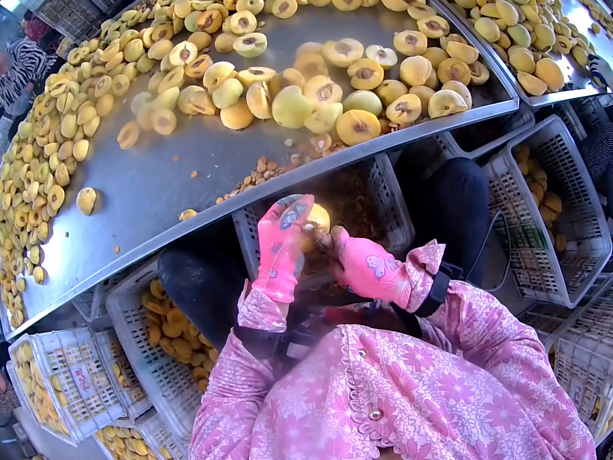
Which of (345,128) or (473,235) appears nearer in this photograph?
(473,235)

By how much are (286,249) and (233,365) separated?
0.523ft

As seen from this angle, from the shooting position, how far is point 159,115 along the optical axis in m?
0.455

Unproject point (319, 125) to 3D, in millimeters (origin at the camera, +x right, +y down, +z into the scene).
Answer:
(19, -164, 390)

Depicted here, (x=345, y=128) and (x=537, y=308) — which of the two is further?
(x=537, y=308)

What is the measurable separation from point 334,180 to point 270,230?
555 mm

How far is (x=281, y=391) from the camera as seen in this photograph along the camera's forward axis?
251 millimetres

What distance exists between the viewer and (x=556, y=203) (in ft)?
2.017

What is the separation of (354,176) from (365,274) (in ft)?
1.870

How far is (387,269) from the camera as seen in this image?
30.4cm

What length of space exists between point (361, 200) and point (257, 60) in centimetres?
48.7

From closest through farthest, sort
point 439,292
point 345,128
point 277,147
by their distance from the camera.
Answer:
1. point 439,292
2. point 345,128
3. point 277,147

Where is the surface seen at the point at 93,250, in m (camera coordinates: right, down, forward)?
(-0.547, 0.048, 0.501)

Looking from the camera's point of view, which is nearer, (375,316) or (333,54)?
(375,316)

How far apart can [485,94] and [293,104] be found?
1.364ft

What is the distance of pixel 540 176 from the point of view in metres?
0.642

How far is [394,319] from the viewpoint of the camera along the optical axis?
35.4cm

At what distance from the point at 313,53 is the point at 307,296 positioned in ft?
2.211

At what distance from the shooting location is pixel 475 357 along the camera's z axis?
0.261 metres

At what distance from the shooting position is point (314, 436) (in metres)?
0.171

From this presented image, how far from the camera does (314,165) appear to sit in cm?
37.9

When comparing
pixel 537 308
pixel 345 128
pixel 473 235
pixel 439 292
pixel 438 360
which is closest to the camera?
pixel 438 360

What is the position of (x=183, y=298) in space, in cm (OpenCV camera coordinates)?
(-20.7, 11.3, 39.2)
